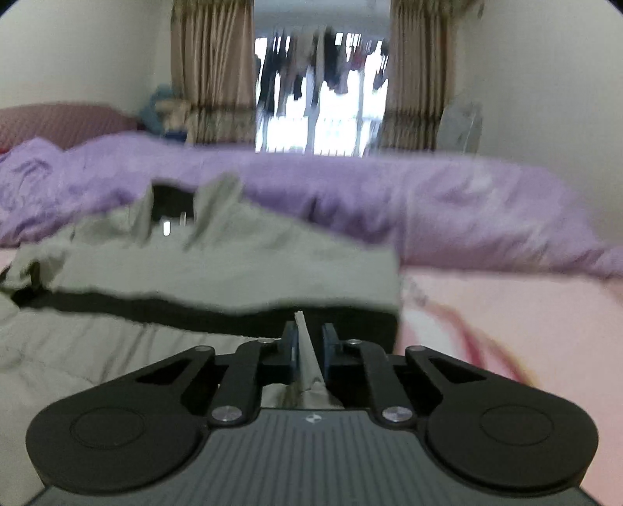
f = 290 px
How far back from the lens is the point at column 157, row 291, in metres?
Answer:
0.251
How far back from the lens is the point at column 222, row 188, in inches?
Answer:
14.7
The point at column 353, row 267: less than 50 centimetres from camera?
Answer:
Yep.
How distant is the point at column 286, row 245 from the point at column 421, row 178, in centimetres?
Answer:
30.9
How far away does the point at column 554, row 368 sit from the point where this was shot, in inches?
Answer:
7.2
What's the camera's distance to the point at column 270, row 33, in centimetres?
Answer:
235.7
